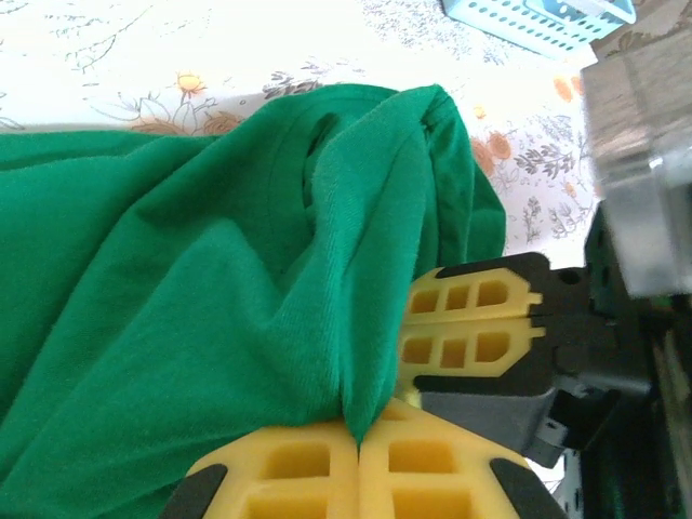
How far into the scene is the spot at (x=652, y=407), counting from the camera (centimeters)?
I'd say 10.3 centimeters.
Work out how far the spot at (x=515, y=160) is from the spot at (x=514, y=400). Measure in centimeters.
34.0 centimeters or so.
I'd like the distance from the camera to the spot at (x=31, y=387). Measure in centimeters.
The camera is 14.8 centimeters from the spot at (x=31, y=387).
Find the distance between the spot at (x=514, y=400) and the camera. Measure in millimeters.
It's about 107 millimeters away.
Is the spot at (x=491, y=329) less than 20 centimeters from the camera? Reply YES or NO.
YES
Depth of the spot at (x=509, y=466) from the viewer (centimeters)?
Around 6.1 centimeters.
